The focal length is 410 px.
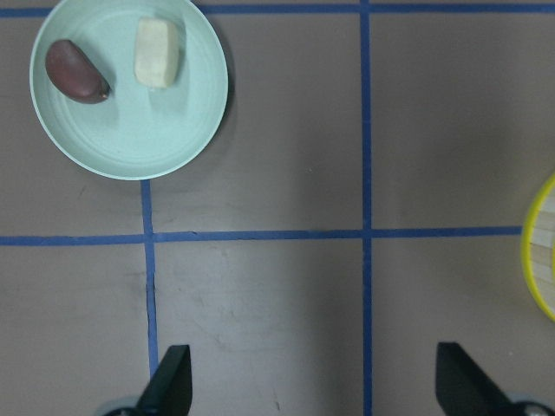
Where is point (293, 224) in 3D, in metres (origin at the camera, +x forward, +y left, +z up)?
(0.454, -0.010, -0.020)

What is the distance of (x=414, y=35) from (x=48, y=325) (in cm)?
51.9

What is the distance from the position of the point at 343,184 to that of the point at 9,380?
44.7 centimetres

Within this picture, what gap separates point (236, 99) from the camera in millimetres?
436

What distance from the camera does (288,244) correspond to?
1.497ft

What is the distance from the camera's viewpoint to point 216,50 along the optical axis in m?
0.420

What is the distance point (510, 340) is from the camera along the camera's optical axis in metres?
0.474

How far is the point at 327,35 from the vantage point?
0.430 metres

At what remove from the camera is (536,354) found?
0.476 m

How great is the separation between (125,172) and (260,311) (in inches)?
8.39

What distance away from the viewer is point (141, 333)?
46.5 cm

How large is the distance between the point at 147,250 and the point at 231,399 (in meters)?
0.199

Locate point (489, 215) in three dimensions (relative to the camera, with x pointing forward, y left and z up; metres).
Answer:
(0.456, -0.231, -0.009)

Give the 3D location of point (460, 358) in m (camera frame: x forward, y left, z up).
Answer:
(0.129, -0.056, -0.048)

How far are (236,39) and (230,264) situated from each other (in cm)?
24.5

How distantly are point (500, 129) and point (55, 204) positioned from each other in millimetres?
496

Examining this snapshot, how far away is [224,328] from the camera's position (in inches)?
18.34

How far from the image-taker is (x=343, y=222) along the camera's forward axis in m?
0.454

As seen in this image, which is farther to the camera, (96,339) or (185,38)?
(96,339)

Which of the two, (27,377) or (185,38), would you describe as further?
(27,377)

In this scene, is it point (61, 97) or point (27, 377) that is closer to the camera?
point (61, 97)
